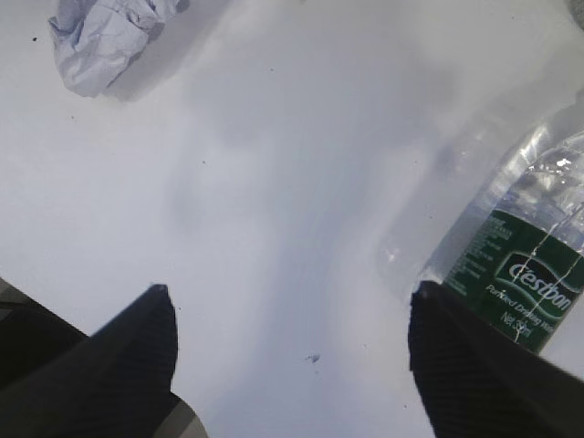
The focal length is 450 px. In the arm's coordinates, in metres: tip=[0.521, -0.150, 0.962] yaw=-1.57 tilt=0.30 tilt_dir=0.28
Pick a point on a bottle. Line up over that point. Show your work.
Bottle: pixel (517, 274)
Going straight down, the gripper lands at: (307, 205)
Gap right in the picture: about 0.107 m
Gap up in the picture: about -0.025 m
Picture right, in the arm's axes = (cos(yaw), sin(yaw)) = (cos(-1.57), sin(-1.57)) = (0.001, -1.000)
Picture up, in the arm's axes = (-sin(yaw), cos(yaw)) = (1.000, 0.001)
Move = gap right * picture right + gap up * picture up = 0.107 * (0.001, -1.000) + (-0.025) * (1.000, 0.001) = (-0.025, -0.107) m
Goal = tip + move = (0.521, -0.150) + (-0.025, -0.107) = (0.496, -0.257) m
Distance to move = sqrt((-0.025)^2 + (-0.107)^2) = 0.110 m
Lined up to begin with (within 0.02 m)? 0.110 >= 0.02, so no
